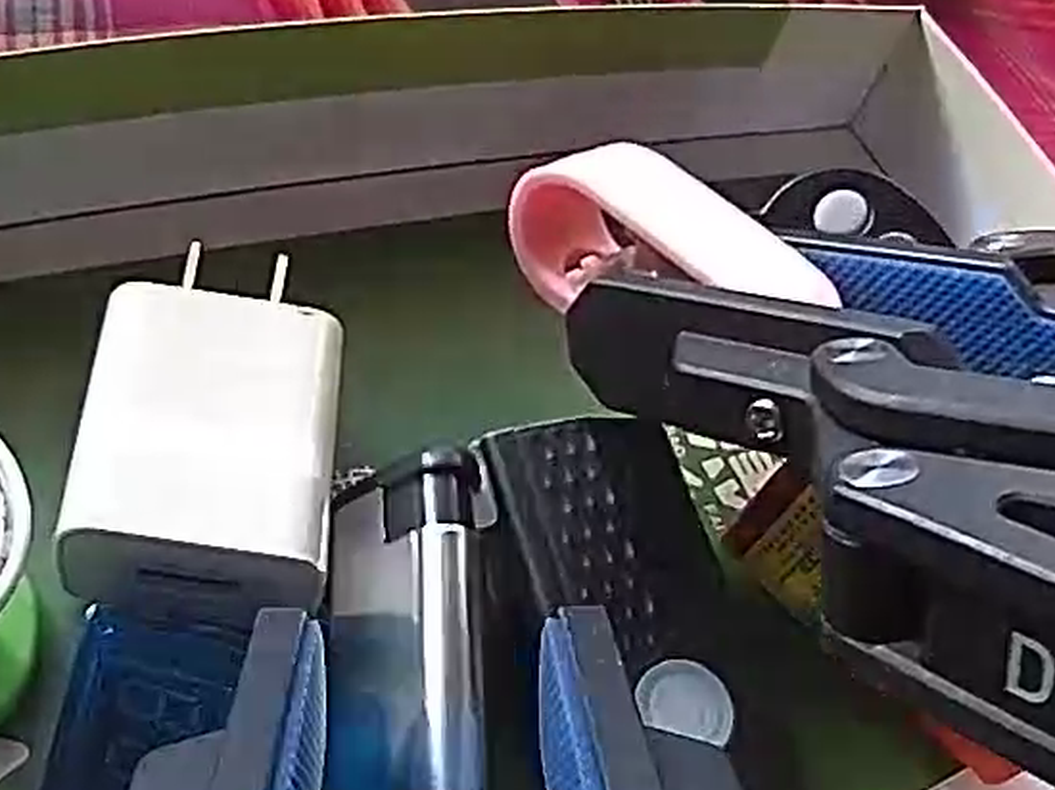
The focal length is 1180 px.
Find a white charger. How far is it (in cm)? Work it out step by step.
Position in the image: (204, 455)
Endpoints: (78, 421), (334, 442)
Apparent span = √((334 - 78)² + (442 - 421)²) = 257 px
Actual span ≈ 3.2 cm
Depth = focal length · actual span / apparent span = 1180 · 3.2 / 257 = 14.7 cm
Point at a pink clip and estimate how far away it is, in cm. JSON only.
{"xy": [609, 204], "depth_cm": 15.9}
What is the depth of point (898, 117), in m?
0.234
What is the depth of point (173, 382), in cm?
14.7
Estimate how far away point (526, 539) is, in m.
0.140
